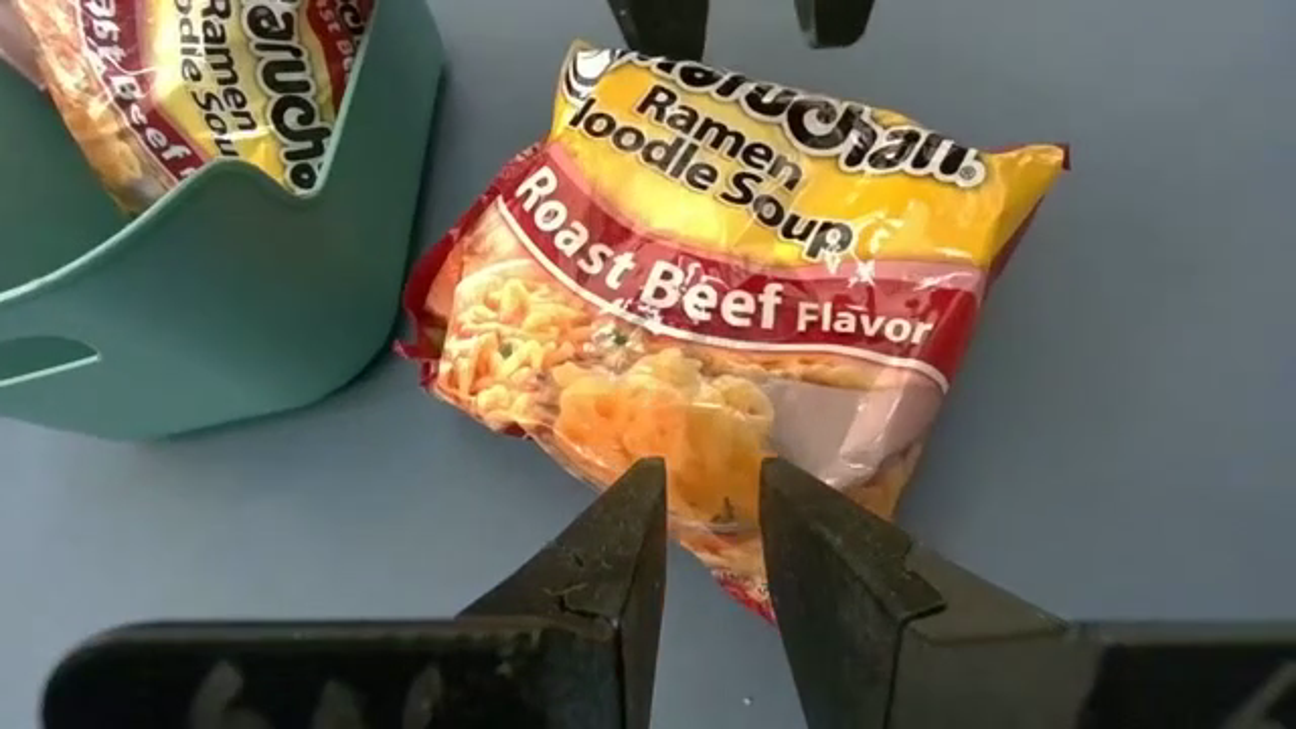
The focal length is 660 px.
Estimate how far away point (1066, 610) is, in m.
0.119
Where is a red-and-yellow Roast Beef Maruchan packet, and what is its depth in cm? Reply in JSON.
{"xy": [695, 300], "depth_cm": 12.2}
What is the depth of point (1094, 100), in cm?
16.9
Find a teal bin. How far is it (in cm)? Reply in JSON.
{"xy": [195, 314], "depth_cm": 14.7}
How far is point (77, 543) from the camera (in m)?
0.203
